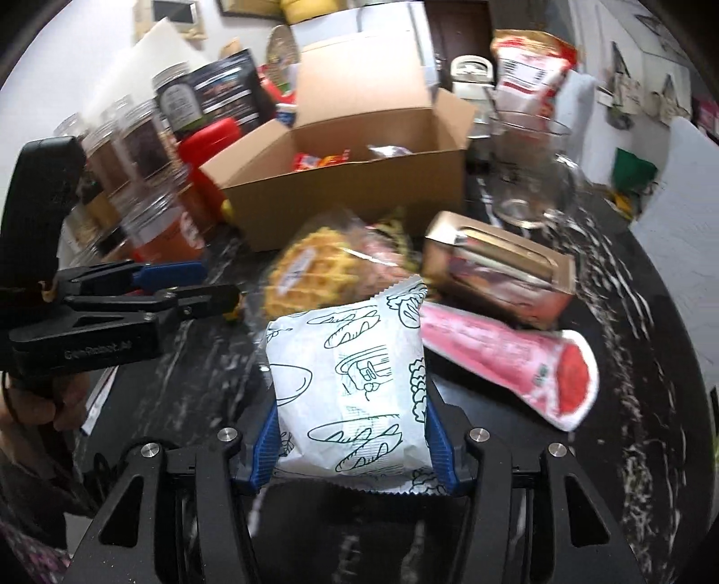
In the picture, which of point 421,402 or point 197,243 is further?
point 197,243

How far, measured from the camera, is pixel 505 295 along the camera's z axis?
0.158 meters

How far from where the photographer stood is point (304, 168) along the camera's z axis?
376mm

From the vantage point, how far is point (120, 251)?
0.252 meters

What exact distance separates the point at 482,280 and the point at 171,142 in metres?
0.398

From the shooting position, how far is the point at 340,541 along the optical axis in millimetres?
108

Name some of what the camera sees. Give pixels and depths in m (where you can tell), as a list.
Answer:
- box (359, 180): 0.215 m
- white packet (348, 391): 0.093 m
- table (629, 341)

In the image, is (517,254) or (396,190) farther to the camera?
(396,190)

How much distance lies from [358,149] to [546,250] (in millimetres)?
357

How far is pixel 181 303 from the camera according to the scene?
0.398 feet

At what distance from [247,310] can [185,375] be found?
84 mm

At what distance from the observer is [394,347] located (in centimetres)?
10.3

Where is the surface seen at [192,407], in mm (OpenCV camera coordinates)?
(-128, 80, 182)

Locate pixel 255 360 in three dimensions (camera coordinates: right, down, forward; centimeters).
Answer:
(-7.6, 4.2, 20.1)

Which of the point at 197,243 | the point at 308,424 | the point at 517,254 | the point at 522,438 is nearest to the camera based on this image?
the point at 308,424

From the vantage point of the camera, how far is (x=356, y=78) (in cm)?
35.4

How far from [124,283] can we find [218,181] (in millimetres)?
152

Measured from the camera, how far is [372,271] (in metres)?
0.185
